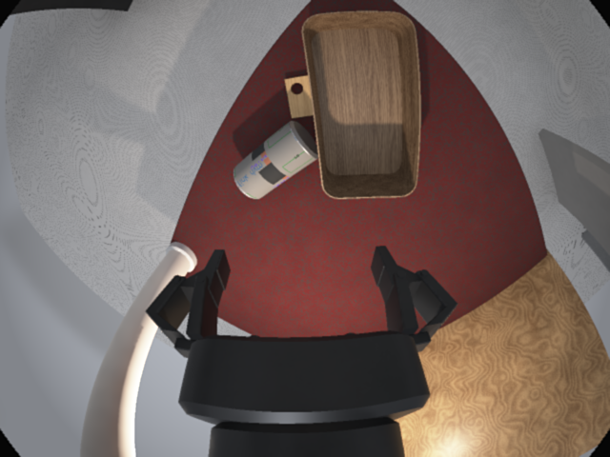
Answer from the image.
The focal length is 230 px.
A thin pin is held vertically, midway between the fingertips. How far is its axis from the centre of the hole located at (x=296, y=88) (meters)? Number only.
0.104
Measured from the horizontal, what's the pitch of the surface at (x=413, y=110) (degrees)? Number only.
90
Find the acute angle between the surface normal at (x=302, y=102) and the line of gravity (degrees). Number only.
0
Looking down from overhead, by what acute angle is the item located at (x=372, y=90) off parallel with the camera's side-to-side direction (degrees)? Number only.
82
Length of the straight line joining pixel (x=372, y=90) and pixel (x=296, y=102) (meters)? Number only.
0.110
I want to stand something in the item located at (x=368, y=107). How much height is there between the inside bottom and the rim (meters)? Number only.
0.080
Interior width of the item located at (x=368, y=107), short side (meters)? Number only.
0.122
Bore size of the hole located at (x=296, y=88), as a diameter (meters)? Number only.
0.018
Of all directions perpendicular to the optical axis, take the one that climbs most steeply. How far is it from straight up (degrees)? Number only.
54
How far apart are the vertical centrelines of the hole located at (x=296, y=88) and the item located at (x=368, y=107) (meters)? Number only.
0.094
